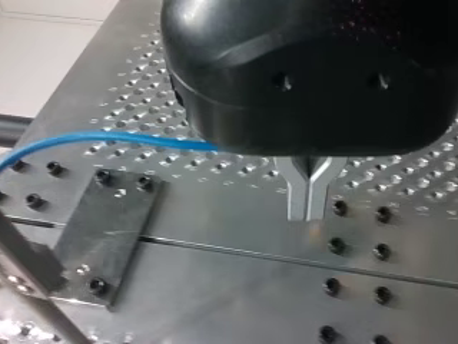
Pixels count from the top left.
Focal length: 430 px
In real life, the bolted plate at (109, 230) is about 9.5 cm long.
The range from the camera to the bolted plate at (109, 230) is 29.0 cm.
